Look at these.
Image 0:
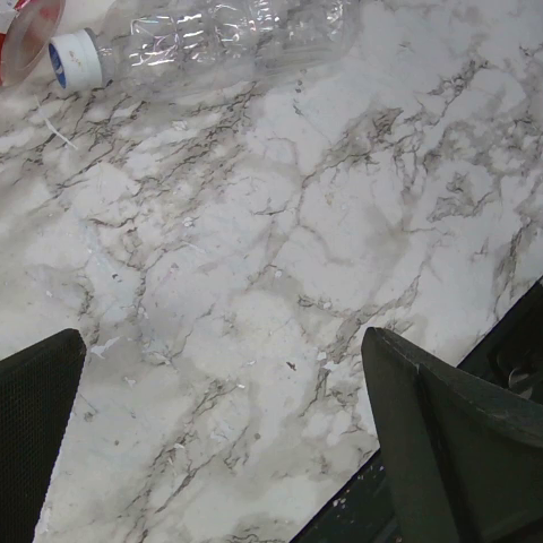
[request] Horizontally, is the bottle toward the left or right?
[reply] left
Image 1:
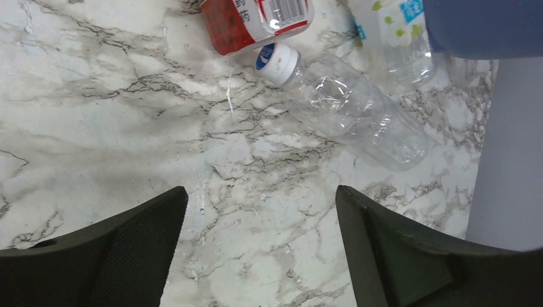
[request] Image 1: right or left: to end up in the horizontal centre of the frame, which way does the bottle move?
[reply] left
